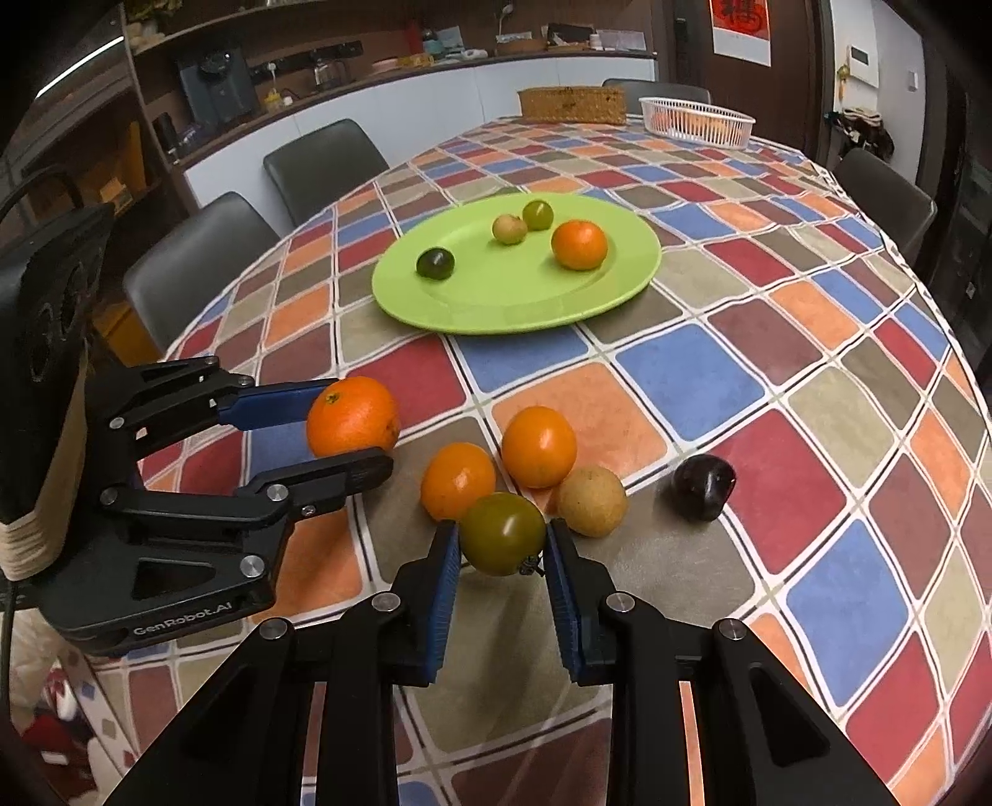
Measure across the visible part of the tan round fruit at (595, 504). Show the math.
Physical span ≈ 2.7 cm
Edges: (566, 477), (618, 525)
Span in pixels = √((618 - 566)² + (525 - 477)²) = 71 px
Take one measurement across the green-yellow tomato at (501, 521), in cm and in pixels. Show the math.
Physical span ≈ 2.7 cm
Edges: (500, 491), (505, 576)
Span in pixels = √((505 - 500)² + (576 - 491)²) = 85 px
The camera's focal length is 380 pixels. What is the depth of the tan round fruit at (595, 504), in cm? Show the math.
Depth = focal length · physical span / span in pixels = 380 · 2.7 / 71 = 14.5 cm
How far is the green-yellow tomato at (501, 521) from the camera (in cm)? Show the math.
Depth = focal length · physical span / span in pixels = 380 · 2.7 / 85 = 12.1 cm
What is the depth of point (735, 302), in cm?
22.4
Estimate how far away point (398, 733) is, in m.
0.111
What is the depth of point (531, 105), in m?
0.683
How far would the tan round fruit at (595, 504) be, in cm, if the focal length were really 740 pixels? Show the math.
Depth = focal length · physical span / span in pixels = 740 · 2.7 / 71 = 28.1 cm
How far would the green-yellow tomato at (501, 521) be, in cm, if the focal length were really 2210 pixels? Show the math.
Depth = focal length · physical span / span in pixels = 2210 · 2.7 / 85 = 70.2 cm
